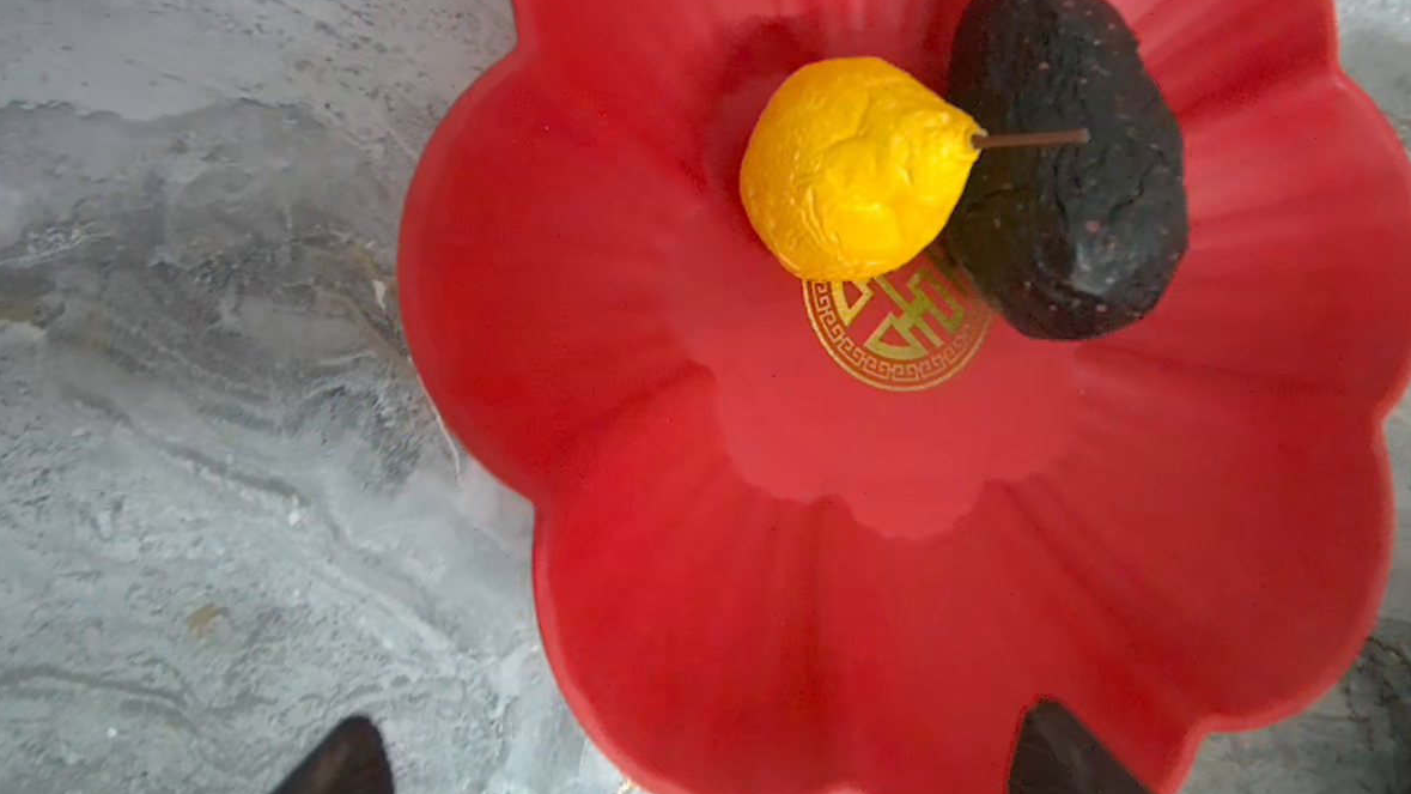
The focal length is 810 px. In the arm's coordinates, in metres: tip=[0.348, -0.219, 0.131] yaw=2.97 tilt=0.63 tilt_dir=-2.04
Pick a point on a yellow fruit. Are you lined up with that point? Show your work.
Yellow fruit: pixel (862, 155)
Spot straight below the gripper: (613, 605)
Error right in the picture ~ 0.052 m
Error up in the picture ~ 0.090 m
Picture right, in the arm's axes = (cos(yaw), sin(yaw)) = (cos(2.97), sin(2.97)) = (-0.985, 0.171)
Picture up, in the arm's axes = (-sin(yaw), cos(yaw)) = (-0.171, -0.985)
Move = error right * picture right + error up * picture up = 0.052 * (-0.985, 0.171) + 0.090 * (-0.171, -0.985) = (-0.067, -0.080) m
Target = tip + move = (0.348, -0.219) + (-0.067, -0.080) = (0.281, -0.299) m
Length of the move = sqrt((-0.067)**2 + (-0.080)**2) = 0.104 m
Lined up (within 0.02 m)? 0.104 >= 0.02, so no
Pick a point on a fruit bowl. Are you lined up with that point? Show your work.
Fruit bowl: pixel (886, 519)
Spot straight below the gripper: (613, 605)
Error right in the picture ~ 0.080 m
Error up in the picture ~ 0.010 m
Picture right, in the arm's axes = (cos(yaw), sin(yaw)) = (cos(2.97), sin(2.97)) = (-0.985, 0.171)
Picture up, in the arm's axes = (-sin(yaw), cos(yaw)) = (-0.171, -0.985)
Move = error right * picture right + error up * picture up = 0.080 * (-0.985, 0.171) + 0.010 * (-0.171, -0.985) = (-0.081, 0.004) m
Target = tip + move = (0.348, -0.219) + (-0.081, 0.004) = (0.267, -0.215) m
Length of the move = sqrt((-0.081)**2 + 0.004**2) = 0.081 m
Lined up (within 0.02 m)? 0.081 >= 0.02, so no
